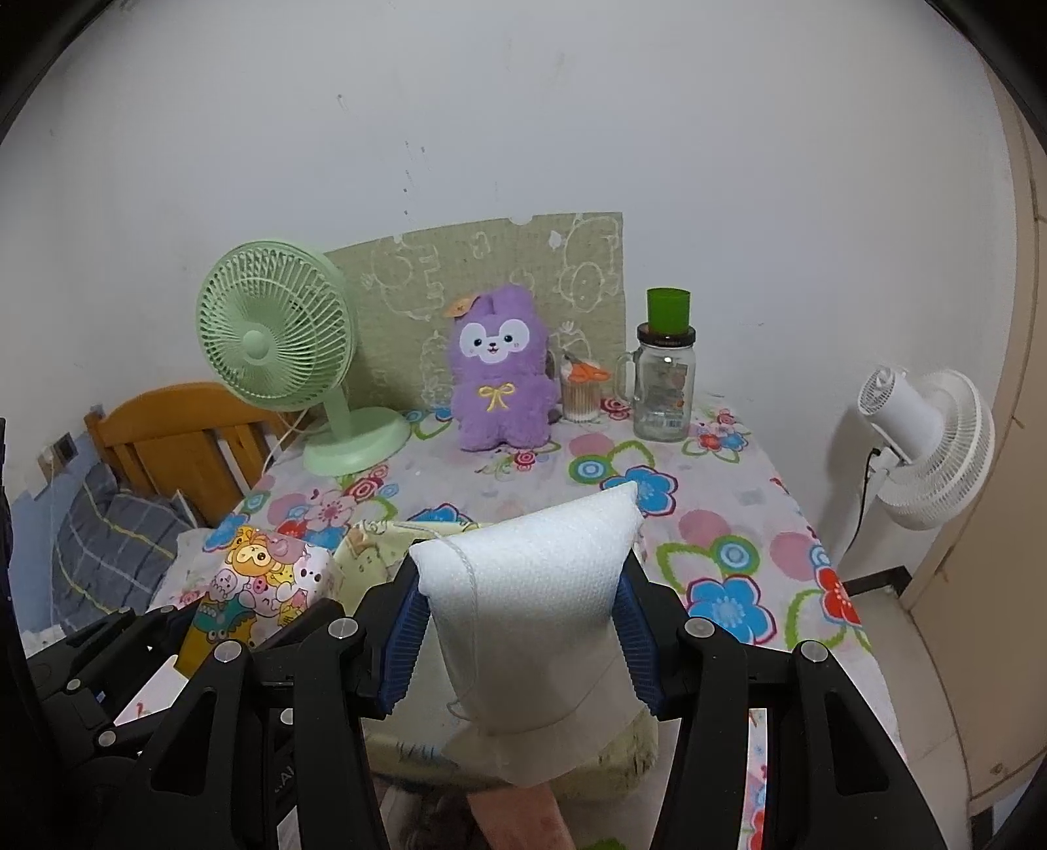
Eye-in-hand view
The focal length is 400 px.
The width of the swab cup located at (x=580, y=393) is 5.8 cm.
Looking at the white soft paper pack located at (x=531, y=556) and the swab cup located at (x=580, y=393), the camera sits closer to the white soft paper pack.
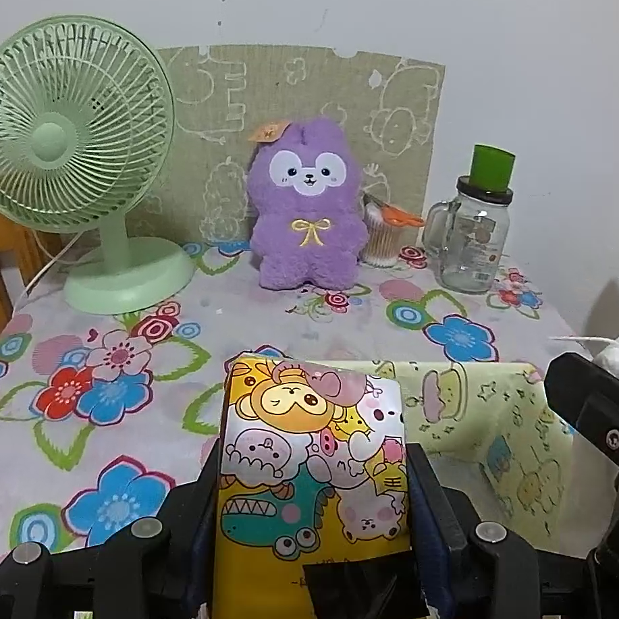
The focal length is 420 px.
The width of the purple plush located at (x=308, y=209) is 12.5 cm.
Looking at the yellow tissue pack located at (x=304, y=412) and the green lid located at (x=493, y=169), the camera sits closer to the yellow tissue pack.
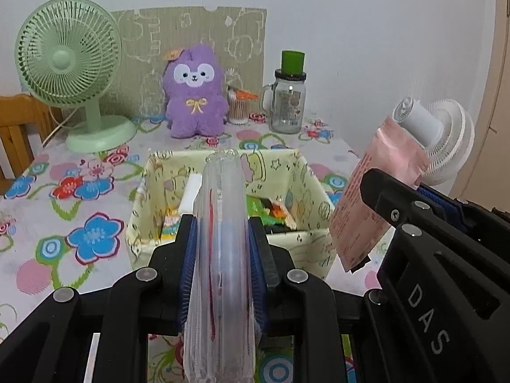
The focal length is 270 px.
Looking at the purple plush located at (x=196, y=91) and the yellow cartoon-print fabric basket located at (x=145, y=224), the camera sits closer to the yellow cartoon-print fabric basket.
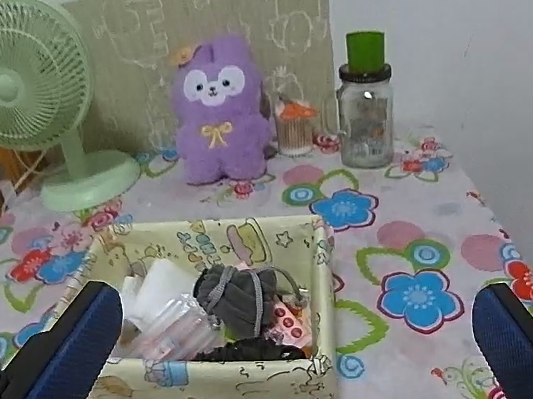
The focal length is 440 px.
Looking at the floral tablecloth located at (x=407, y=388) and the yellow cartoon-print fabric box located at (x=229, y=395), the camera sits closer to the yellow cartoon-print fabric box.
